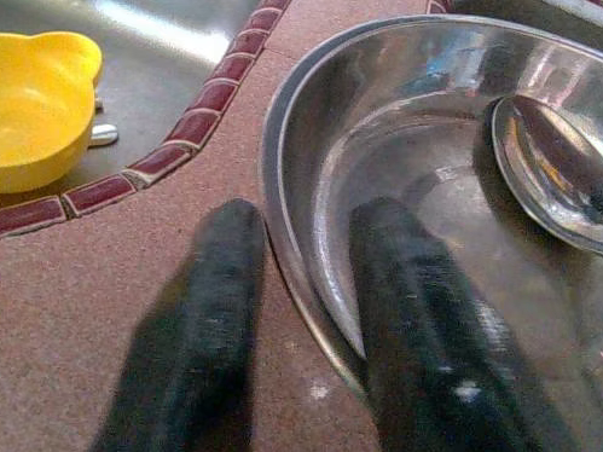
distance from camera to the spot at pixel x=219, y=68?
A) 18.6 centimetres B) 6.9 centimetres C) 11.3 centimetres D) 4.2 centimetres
A) 18.6 centimetres
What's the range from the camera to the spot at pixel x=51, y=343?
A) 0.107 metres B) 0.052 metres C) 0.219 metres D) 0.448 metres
A) 0.107 metres
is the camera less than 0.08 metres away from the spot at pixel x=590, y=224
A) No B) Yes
A) No
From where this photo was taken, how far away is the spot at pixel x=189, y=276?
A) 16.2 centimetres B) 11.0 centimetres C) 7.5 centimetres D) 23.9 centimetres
C) 7.5 centimetres
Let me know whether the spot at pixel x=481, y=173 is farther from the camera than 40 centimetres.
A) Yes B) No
B) No
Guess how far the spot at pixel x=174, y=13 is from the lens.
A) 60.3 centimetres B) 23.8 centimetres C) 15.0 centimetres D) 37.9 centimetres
D) 37.9 centimetres
